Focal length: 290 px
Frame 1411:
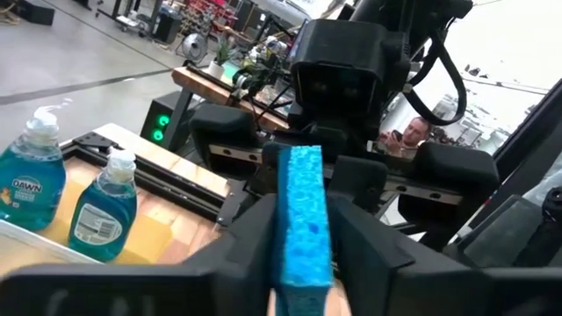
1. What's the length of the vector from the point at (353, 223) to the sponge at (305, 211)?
16 mm.
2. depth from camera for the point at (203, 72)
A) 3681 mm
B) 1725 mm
B) 1725 mm
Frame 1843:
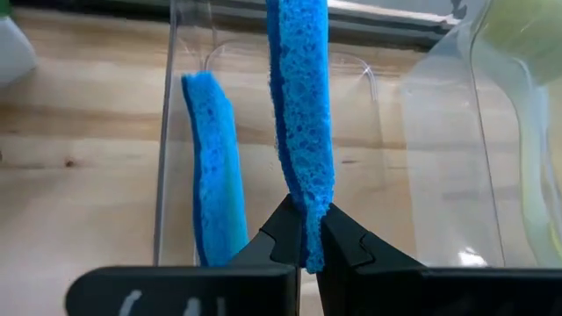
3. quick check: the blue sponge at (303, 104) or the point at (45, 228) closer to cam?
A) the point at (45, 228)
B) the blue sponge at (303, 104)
B) the blue sponge at (303, 104)
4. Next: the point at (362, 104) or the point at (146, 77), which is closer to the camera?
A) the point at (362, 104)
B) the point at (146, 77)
B) the point at (146, 77)
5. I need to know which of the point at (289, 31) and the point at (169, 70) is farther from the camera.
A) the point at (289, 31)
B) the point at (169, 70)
B) the point at (169, 70)
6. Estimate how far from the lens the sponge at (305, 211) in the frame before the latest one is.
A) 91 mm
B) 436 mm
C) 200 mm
A) 91 mm
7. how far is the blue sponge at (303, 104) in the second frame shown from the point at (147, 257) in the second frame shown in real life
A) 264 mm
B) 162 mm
B) 162 mm
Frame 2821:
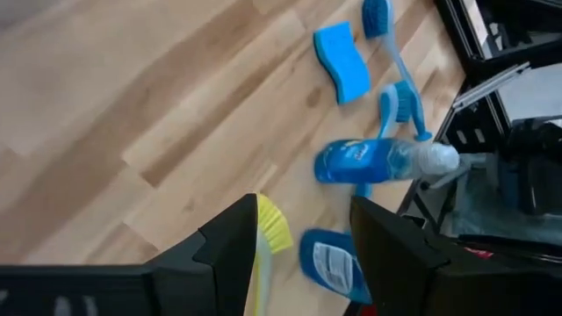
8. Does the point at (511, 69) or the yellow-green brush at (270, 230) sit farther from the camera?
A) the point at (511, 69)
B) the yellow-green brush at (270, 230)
A) the point at (511, 69)
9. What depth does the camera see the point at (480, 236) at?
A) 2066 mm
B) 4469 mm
A) 2066 mm
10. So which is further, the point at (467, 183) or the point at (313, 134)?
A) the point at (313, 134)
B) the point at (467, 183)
B) the point at (467, 183)
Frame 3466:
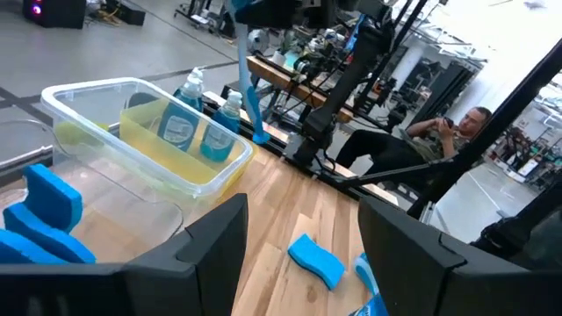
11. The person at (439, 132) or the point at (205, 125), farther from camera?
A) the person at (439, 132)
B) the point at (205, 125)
A) the person at (439, 132)
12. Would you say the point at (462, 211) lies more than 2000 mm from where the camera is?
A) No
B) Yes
B) Yes
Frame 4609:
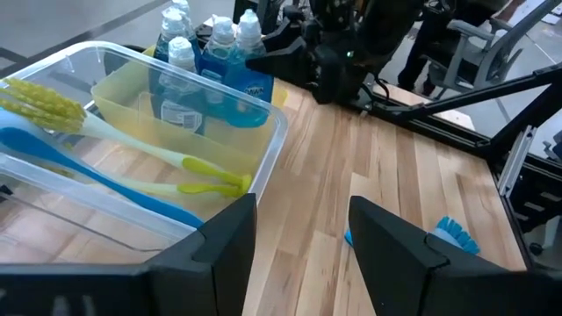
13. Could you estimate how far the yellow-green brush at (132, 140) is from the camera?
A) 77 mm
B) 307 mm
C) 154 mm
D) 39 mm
B) 307 mm
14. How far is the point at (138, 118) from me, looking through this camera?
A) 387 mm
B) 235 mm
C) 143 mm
A) 387 mm
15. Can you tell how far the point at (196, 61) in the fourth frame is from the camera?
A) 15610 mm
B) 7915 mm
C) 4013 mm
C) 4013 mm
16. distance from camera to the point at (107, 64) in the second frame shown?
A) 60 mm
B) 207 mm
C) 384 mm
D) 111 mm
B) 207 mm
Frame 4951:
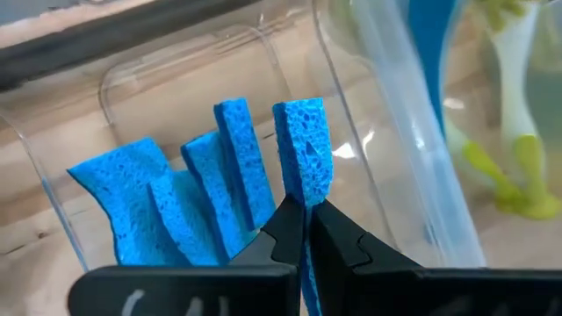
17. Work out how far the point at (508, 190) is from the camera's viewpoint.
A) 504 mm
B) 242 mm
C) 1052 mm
B) 242 mm
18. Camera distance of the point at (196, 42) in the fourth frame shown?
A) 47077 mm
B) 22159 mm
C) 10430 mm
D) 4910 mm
D) 4910 mm
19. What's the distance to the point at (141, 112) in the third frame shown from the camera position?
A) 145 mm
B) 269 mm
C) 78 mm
B) 269 mm
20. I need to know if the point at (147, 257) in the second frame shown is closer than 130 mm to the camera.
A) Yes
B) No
B) No
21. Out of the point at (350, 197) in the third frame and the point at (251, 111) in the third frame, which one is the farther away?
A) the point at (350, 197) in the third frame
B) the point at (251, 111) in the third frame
A) the point at (350, 197) in the third frame
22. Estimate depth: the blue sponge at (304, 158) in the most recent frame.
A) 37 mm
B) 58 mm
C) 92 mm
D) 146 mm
C) 92 mm
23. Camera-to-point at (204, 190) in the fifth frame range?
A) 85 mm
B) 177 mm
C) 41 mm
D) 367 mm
D) 367 mm
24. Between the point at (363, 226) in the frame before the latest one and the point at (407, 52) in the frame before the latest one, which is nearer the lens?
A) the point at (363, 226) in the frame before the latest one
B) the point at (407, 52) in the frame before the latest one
A) the point at (363, 226) in the frame before the latest one
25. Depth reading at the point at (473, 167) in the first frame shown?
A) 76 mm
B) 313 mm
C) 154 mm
C) 154 mm
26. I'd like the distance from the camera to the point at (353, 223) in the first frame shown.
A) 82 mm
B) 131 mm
A) 82 mm
